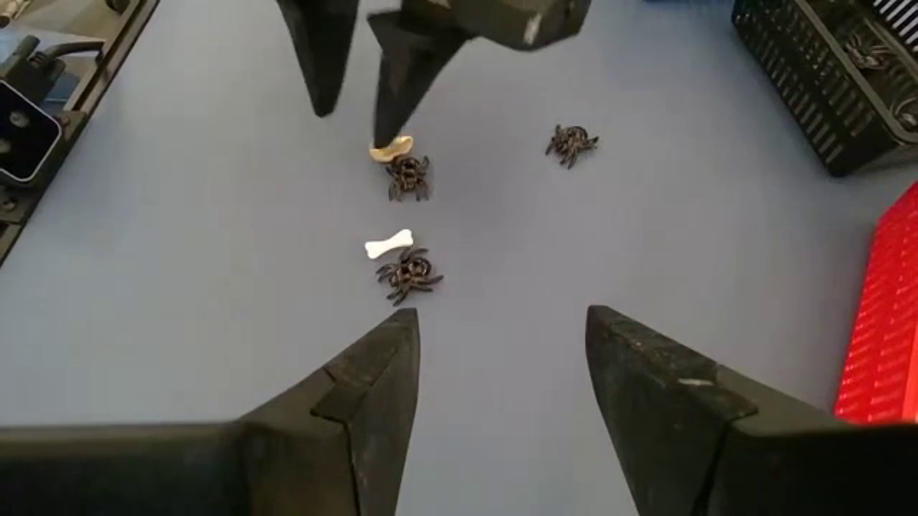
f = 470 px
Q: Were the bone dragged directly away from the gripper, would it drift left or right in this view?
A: left
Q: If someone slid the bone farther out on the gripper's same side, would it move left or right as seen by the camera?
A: left
